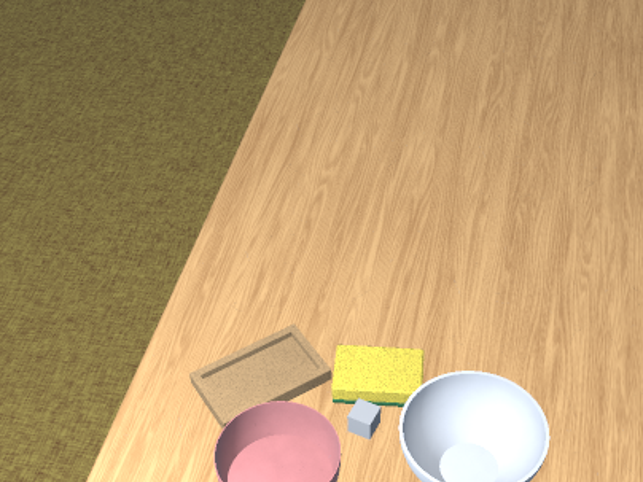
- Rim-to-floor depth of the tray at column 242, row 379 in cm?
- Approximately 0.8 centimeters.
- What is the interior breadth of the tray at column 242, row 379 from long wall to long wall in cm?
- Approximately 6.2 centimeters.
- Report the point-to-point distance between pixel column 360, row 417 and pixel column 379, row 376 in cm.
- Approximately 5.7 centimeters.
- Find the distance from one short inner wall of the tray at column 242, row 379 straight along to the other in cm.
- Approximately 11.4 centimeters.
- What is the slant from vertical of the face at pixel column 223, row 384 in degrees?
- Approximately 90°.
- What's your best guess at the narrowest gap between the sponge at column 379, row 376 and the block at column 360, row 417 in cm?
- Approximately 1.0 centimeters.
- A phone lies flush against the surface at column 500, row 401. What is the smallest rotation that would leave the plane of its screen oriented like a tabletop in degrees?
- Approximately 66°.
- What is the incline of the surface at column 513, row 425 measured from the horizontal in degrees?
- Approximately 56°.
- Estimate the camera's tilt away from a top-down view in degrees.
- Approximately 46°.
